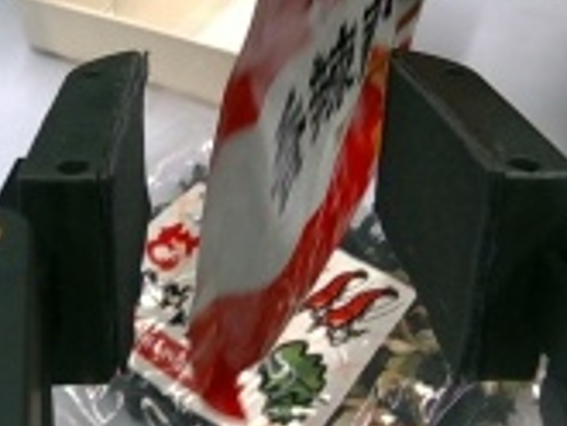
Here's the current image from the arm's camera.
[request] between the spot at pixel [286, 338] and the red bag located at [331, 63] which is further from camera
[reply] spot at pixel [286, 338]
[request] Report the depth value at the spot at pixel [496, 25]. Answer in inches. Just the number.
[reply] 20.2
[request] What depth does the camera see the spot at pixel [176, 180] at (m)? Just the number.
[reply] 0.386
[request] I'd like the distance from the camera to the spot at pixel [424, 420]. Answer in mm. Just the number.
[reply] 294
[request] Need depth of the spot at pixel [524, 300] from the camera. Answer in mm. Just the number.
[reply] 87
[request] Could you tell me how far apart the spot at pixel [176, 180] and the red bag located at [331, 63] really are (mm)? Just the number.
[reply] 236
